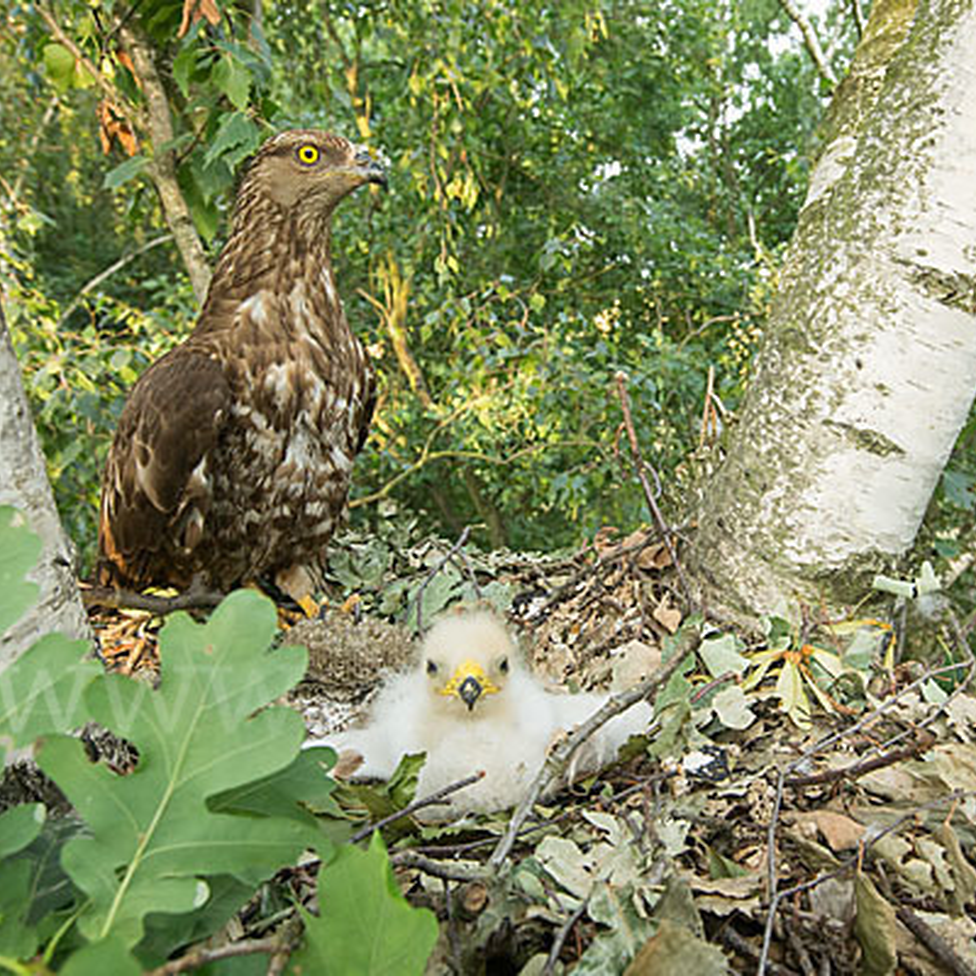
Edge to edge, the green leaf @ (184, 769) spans 9.3 cm.
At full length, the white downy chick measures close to 20.3 cm.
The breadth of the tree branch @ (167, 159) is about 2.8 cm.
